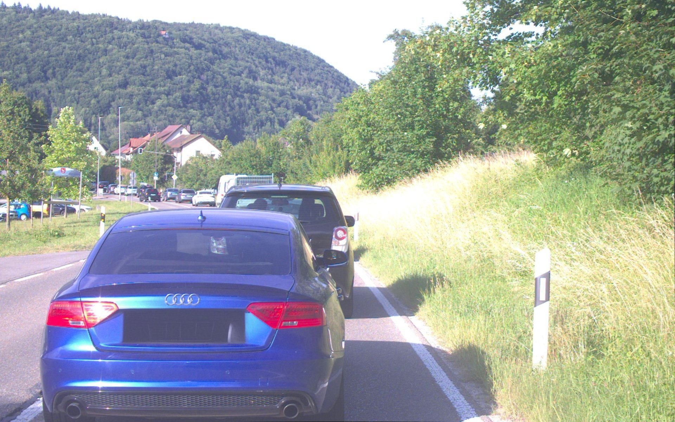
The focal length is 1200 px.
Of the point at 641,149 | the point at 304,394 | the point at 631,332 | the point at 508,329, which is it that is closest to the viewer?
the point at 304,394

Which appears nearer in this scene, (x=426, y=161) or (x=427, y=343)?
(x=427, y=343)

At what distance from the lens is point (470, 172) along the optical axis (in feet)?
161

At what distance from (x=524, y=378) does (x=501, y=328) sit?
9.29 ft

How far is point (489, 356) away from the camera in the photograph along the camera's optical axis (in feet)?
34.5

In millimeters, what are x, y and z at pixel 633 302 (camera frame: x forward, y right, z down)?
(11772, 2916, 929)

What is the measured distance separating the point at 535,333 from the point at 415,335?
1742mm

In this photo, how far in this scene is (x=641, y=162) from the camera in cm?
2101

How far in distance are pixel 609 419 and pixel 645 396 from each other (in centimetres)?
93

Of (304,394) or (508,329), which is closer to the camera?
(304,394)

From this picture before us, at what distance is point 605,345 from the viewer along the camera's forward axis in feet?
34.8

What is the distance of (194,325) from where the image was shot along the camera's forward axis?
6.57m

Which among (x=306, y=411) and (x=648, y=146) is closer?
(x=306, y=411)

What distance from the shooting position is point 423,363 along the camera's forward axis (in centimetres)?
1071

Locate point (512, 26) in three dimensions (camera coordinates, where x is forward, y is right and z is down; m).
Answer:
(27.53, 4.04, -4.10)

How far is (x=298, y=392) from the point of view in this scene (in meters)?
6.54

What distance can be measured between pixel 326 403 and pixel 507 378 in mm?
2927

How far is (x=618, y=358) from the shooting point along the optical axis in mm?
9595

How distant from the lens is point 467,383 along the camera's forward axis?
9754 millimetres

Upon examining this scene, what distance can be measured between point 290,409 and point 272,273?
75 centimetres

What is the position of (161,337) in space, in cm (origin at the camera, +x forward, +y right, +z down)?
(667, -96, 72)

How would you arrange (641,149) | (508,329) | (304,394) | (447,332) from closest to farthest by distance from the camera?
1. (304,394)
2. (508,329)
3. (447,332)
4. (641,149)

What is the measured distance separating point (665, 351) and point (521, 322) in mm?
3679
